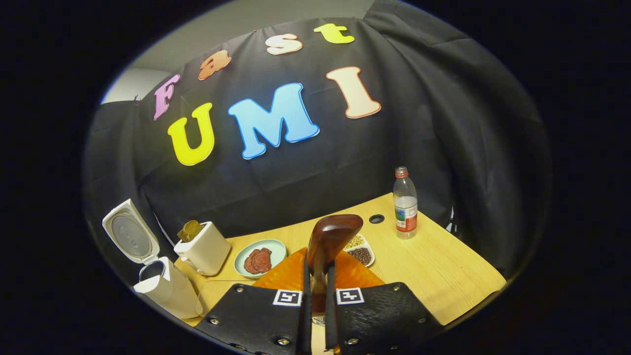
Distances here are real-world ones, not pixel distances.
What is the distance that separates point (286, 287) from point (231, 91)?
849mm

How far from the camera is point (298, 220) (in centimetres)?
73.6

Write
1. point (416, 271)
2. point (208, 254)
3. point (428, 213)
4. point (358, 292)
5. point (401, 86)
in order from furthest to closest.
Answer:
point (428, 213) > point (401, 86) > point (208, 254) > point (416, 271) > point (358, 292)

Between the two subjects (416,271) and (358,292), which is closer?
(358,292)

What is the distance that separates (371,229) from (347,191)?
25.5cm

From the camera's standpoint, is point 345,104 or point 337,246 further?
point 345,104

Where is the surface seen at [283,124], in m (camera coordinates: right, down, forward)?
(-0.139, -0.271, 0.628)

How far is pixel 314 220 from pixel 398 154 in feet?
1.691

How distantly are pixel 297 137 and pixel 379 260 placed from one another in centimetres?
58.9

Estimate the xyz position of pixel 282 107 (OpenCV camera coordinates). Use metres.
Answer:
(-0.147, -0.356, 0.607)

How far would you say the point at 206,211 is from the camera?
0.714 metres

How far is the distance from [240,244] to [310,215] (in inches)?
14.66

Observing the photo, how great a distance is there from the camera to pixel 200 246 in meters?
0.402

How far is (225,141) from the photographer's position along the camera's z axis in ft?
2.082

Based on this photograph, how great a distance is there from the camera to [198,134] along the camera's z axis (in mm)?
599

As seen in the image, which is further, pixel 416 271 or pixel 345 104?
pixel 345 104

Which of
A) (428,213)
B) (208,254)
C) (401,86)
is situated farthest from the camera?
(428,213)

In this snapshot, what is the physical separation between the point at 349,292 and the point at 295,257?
64mm

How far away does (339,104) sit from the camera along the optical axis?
60.6 cm

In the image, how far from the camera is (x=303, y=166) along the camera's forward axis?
0.669 meters

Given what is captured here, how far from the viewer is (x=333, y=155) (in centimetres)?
65.7

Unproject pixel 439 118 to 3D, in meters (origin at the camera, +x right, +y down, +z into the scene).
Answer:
(0.509, -0.287, 0.455)

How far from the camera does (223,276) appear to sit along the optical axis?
15.55 inches
